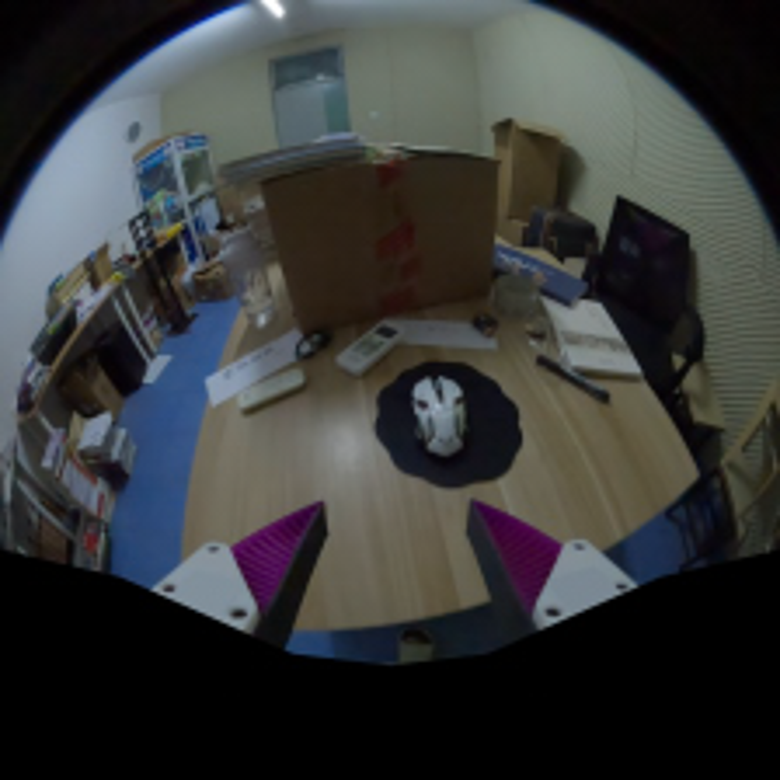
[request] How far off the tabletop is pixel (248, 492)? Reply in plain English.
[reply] Pixel (248, 492) is 0.0 centimeters above the tabletop.
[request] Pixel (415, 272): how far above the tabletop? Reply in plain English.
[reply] Measured up from the tabletop, pixel (415, 272) is at 8.7 centimeters.
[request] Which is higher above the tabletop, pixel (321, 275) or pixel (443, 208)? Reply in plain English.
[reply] The one that's higher is pixel (443, 208).
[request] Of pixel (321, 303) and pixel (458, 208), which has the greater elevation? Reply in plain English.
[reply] The one that's higher is pixel (458, 208).
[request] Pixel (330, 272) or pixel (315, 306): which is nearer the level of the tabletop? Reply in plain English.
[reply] Of pixel (330, 272) and pixel (315, 306), pixel (315, 306) is lower.
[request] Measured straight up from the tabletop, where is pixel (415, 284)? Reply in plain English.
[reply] Pixel (415, 284) is 6.0 centimeters above the tabletop.
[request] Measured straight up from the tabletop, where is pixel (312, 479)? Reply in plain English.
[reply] Measured up from the tabletop, pixel (312, 479) is at 0.0 centimeters.
